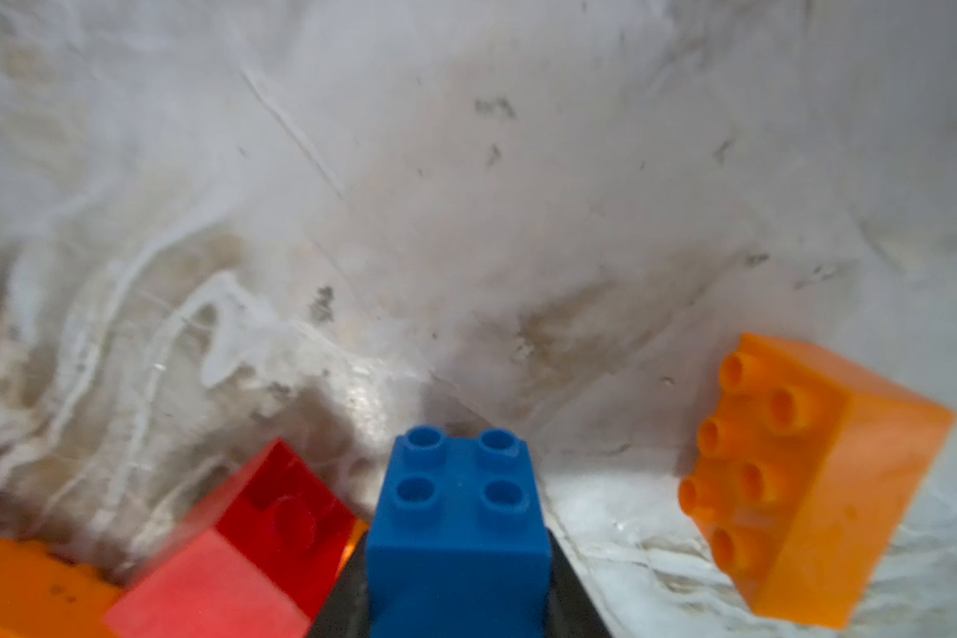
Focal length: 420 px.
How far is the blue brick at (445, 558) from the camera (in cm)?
7.1
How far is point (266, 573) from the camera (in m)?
0.088
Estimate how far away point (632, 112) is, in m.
0.090
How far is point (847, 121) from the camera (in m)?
0.089
